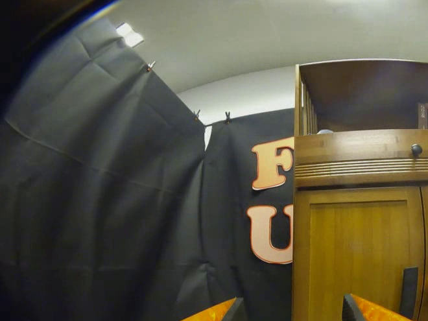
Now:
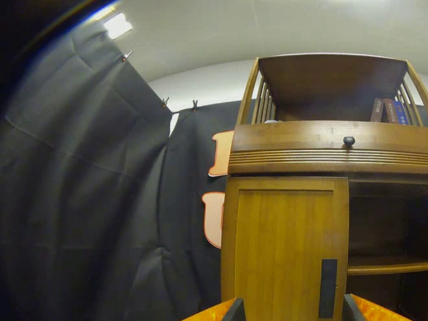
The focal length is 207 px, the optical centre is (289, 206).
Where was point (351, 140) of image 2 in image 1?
[418, 149]
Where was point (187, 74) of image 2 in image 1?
[210, 88]
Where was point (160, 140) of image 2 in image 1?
[196, 154]
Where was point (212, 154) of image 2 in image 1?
[254, 167]
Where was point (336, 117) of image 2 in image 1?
[386, 125]
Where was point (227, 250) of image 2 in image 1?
[301, 267]
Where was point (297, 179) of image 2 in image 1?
[370, 190]
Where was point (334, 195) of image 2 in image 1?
[408, 205]
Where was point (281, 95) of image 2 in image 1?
[322, 104]
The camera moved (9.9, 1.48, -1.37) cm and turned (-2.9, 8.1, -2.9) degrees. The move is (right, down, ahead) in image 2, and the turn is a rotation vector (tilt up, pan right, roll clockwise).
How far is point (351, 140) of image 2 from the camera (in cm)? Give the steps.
In image 1: (418, 149)
Lens distortion: too large to triangulate
Estimated depth ≈ 42.4 cm
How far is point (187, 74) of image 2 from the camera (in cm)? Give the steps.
In image 1: (210, 88)
Lens distortion: too large to triangulate
Estimated depth ≈ 193.4 cm
